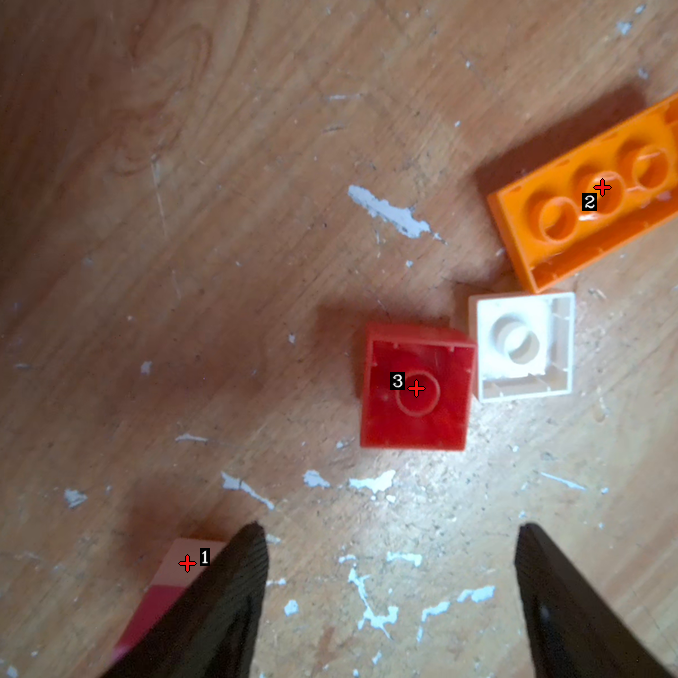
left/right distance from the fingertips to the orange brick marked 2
6.7 centimeters right
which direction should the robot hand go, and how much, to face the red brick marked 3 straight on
0.8 centimeters right, 2.2 centimeters up
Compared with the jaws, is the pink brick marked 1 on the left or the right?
left
